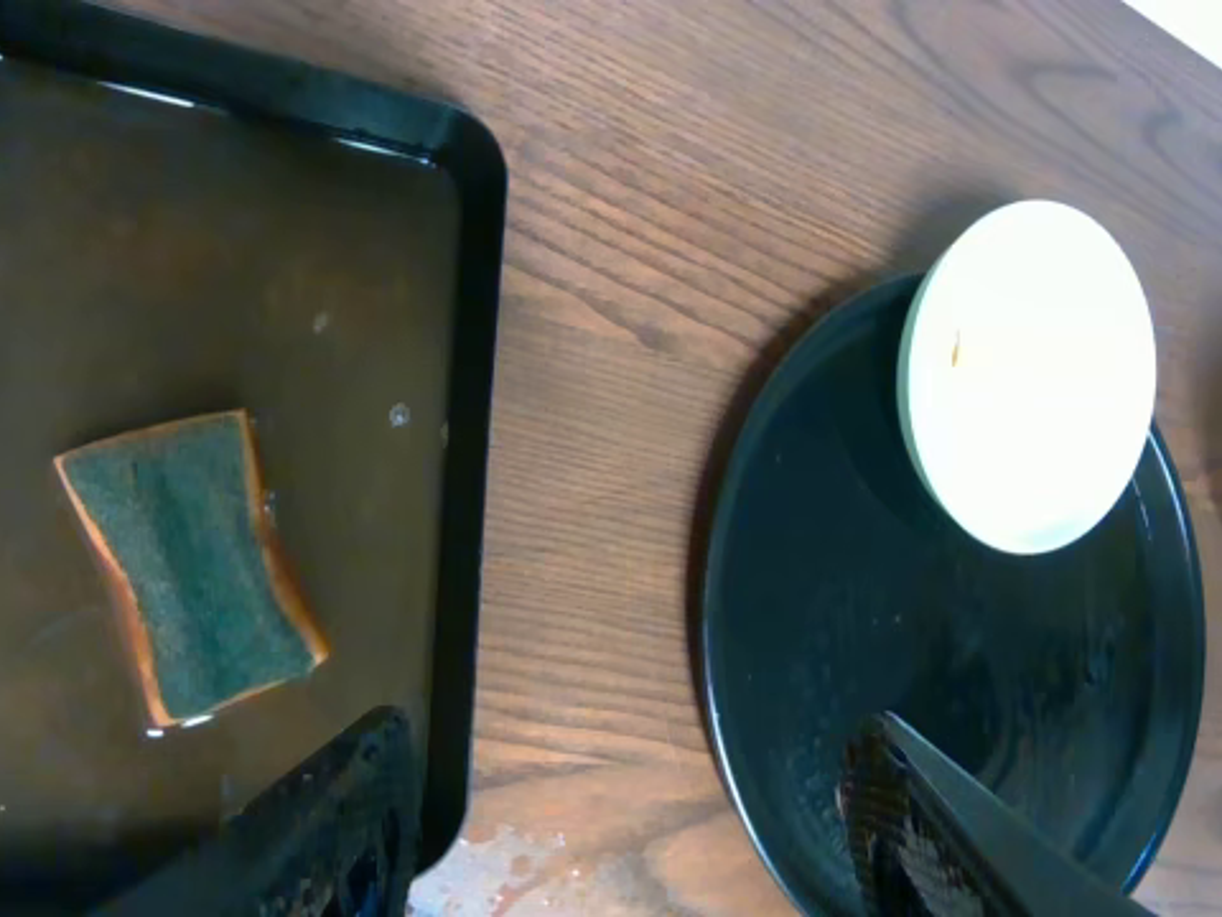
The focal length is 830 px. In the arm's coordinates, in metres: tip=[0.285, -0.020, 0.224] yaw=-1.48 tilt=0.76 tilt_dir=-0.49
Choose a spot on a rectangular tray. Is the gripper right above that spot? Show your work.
Rectangular tray: pixel (164, 227)
Going straight down, the gripper lands at: (331, 637)
Offset right in the picture ≈ -0.066 m
Offset up in the picture ≈ 0.142 m
Picture right, in the arm's axes = (cos(yaw), sin(yaw)) = (cos(-1.48), sin(-1.48)) = (0.091, -0.996)
Picture up, in the arm's axes = (-sin(yaw), cos(yaw)) = (0.996, 0.091)
Move = offset right * picture right + offset up * picture up = -0.066 * (0.091, -0.996) + 0.142 * (0.996, 0.091) = (0.135, 0.079) m
New position = tip + move = (0.285, -0.020) + (0.135, 0.079) = (0.420, 0.059) m
Distance to move = sqrt(0.135^2 + 0.079^2) = 0.156 m
Lined up (within 0.02 m)? 0.156 >= 0.02, so no
